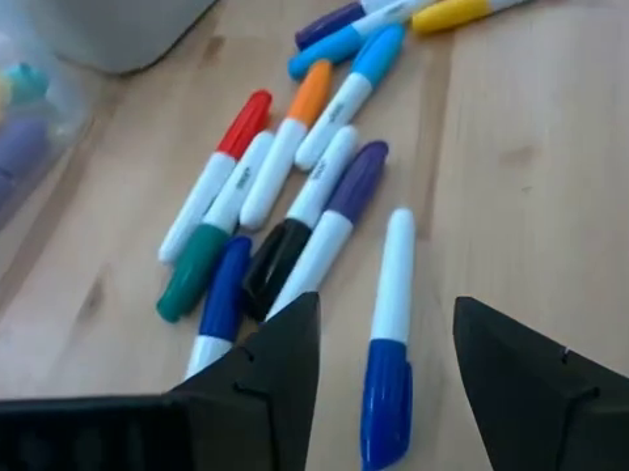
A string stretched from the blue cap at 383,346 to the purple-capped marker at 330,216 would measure 2.0in.
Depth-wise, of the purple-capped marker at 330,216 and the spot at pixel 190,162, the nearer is the purple-capped marker at 330,216.
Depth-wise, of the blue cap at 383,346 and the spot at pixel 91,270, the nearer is the blue cap at 383,346.
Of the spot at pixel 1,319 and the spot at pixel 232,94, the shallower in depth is the spot at pixel 1,319.
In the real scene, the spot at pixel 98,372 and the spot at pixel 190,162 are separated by 3.7in, point to point.
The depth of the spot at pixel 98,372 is 6.3in.
